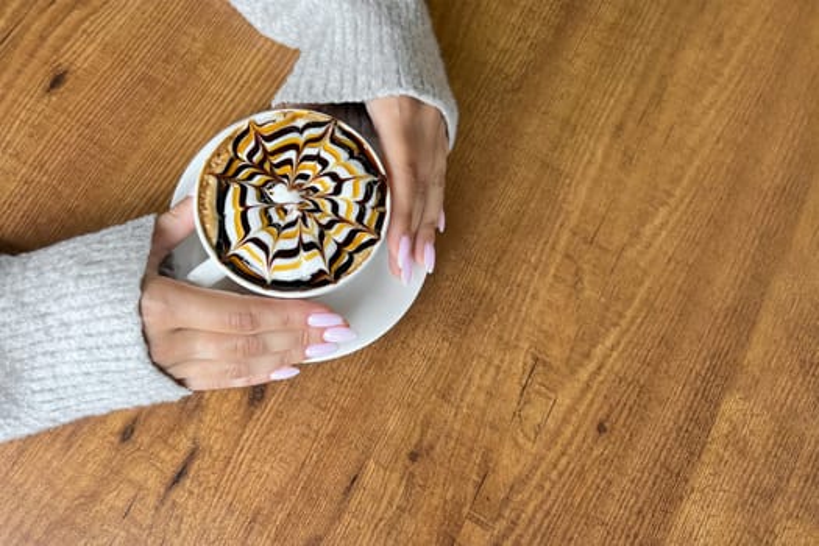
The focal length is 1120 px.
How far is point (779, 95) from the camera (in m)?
0.710
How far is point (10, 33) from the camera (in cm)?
70.3
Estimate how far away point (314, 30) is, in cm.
69.2
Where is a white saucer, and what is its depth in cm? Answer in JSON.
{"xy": [348, 301], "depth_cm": 64.4}
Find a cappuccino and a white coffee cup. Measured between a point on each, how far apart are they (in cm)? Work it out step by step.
Cappuccino: at (292, 202), depth ~ 60.1 cm
White coffee cup: at (223, 272), depth ~ 60.5 cm
Difference across the image ~ 5.3 cm
Depth difference = 60.5 - 60.1 = 0.4 cm
Distance = sqrt(difference across the image**2 + depth difference**2) = sqrt(5.3**2 + 0.4**2) = 5.3 cm
